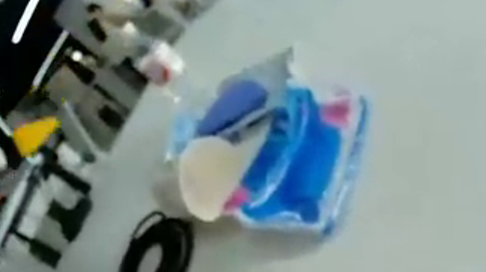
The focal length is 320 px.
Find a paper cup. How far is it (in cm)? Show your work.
Location: (206, 176)
Opposite edges: (188, 212), (223, 140)
Size in the image = √((223 − 188)² + (212 − 140)²) = 80 px
Physical size ≈ 7.3 cm
Depth = focal length × physical size / size in the image = 320 × 7.3 / 80 = 29.2 cm
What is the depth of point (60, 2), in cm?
341.6
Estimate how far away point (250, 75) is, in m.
0.41
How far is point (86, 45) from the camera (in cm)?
378.6
